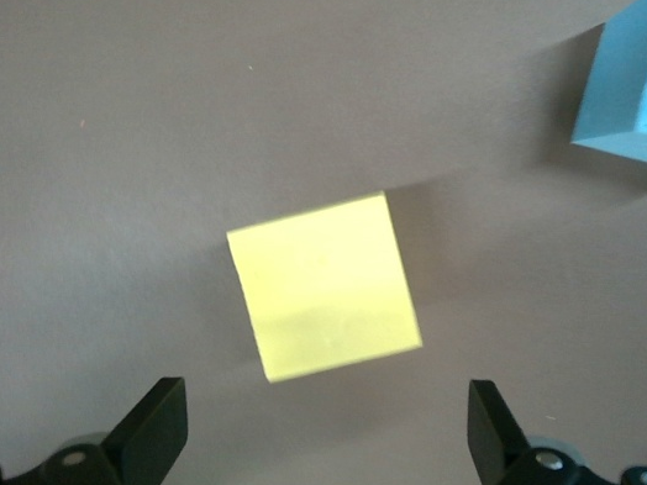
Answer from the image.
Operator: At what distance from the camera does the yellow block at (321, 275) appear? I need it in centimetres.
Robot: 17.9
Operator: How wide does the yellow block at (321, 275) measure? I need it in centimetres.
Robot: 6.0
